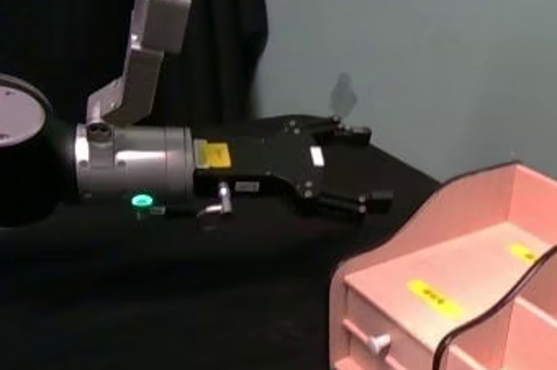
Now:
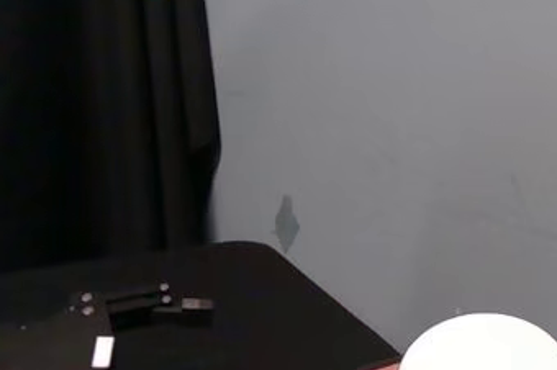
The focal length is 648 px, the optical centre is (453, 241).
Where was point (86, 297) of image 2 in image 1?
[292, 122]
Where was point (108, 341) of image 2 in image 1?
[318, 150]
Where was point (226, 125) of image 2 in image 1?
[275, 12]
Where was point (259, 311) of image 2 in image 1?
[339, 165]
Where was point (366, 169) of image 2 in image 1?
[428, 46]
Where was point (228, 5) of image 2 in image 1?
out of view
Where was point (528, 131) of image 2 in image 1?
out of view
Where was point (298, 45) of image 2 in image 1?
out of view
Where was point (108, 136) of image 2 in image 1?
hidden
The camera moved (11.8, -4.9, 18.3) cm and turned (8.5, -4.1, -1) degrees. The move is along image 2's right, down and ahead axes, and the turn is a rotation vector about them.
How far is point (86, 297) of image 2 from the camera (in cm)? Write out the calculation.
Same point in image 1: (292, 122)
Lens distortion: small
With the camera's turn undone = (292, 122) rotated by (-8.5, 4.1, 1) degrees = (344, 218)
Parallax in x = 344 - 86 = 258 px
Pixels from centre = 344 - 453 = -109 px
Depth = (focal length * move right - pixels from centre * move ahead) / parallax = (648 * 11.8 - (-109) * 18.3) / 258 = (7646.4 - (-1994.7)) / 258 = 9641.1 / 258 = 37.4 cm
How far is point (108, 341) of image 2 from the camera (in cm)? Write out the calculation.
Same point in image 1: (318, 150)
Lens distortion: small
With the camera's turn undone = (318, 150) rotated by (-8.5, 4.1, 1) degrees = (368, 245)
Parallax in x = 368 - 108 = 260 px
Pixels from centre = 368 - 453 = -85 px
Depth = (focal length * move right - pixels from centre * move ahead) / parallax = (648 * 11.8 - (-85) * 18.3) / 260 = (7646.4 - (-1555.5)) / 260 = 9201.9 / 260 = 35.4 cm
